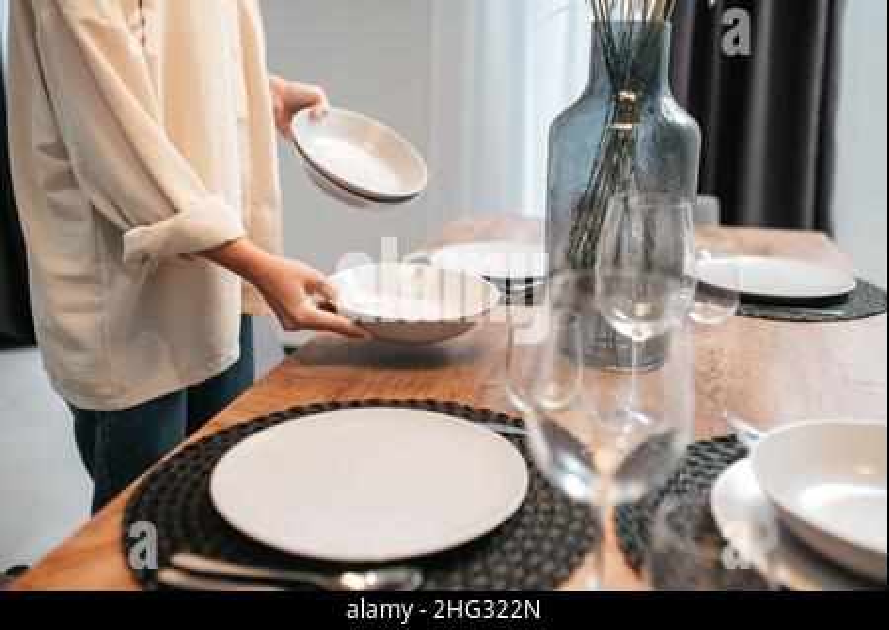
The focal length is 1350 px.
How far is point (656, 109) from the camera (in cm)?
141.8
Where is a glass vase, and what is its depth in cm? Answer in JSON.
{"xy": [619, 157], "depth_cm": 141.0}
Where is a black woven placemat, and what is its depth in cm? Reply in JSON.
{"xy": [459, 569], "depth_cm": 98.7}
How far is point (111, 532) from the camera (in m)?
1.025
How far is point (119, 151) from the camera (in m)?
1.381
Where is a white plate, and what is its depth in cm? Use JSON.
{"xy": [368, 484], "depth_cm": 109.4}
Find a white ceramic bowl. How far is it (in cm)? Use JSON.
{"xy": [413, 301], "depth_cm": 158.0}
